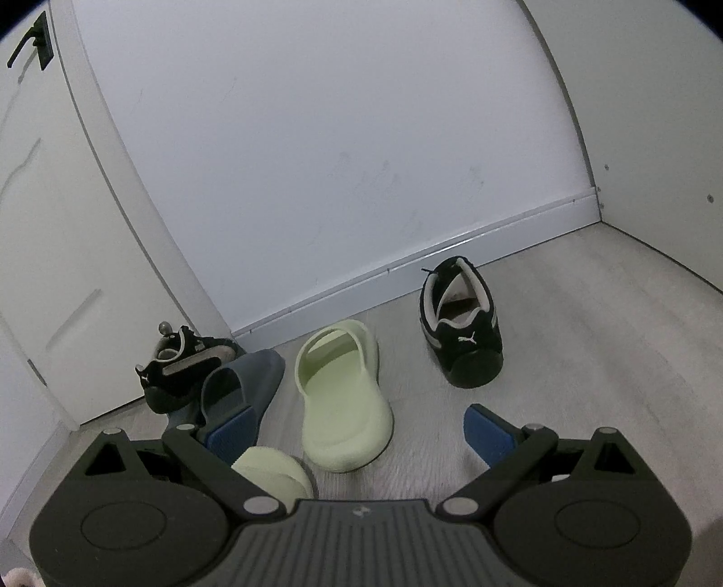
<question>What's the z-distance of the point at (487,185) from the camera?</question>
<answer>49.7cm, roughly.</answer>
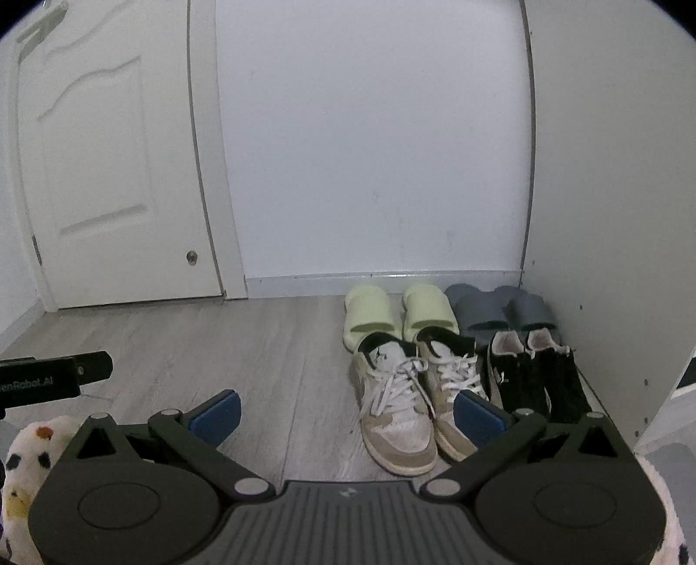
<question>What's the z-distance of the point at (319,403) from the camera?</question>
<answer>52.2cm, roughly.</answer>
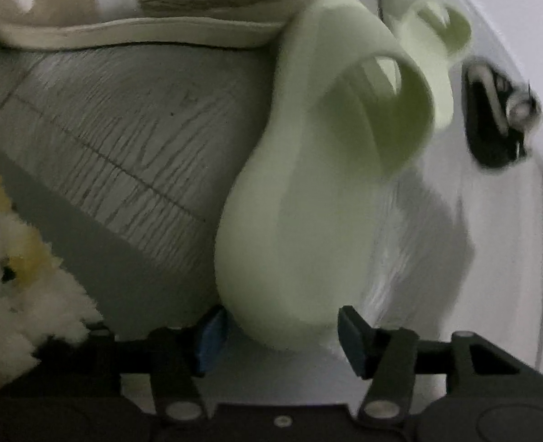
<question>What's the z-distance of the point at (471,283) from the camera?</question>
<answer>33.3cm, roughly.</answer>
